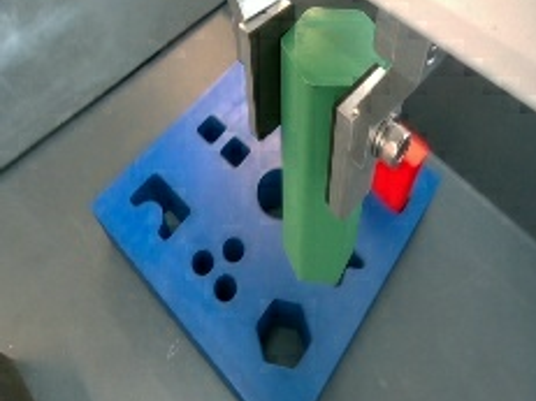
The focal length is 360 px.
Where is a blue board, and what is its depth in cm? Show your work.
Pixel: (198, 216)
Edge pixels: (120, 177), (362, 314)
Apparent size = sqrt((362 - 120)^2 + (314 - 177)^2) = 278 px
True size: about 23.3 cm
Distance from the camera = focal length * true size / apparent size = 360 * 23.3 / 278 = 30.2 cm
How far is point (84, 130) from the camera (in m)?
0.412
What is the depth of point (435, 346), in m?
0.328
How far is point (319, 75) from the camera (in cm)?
11.8
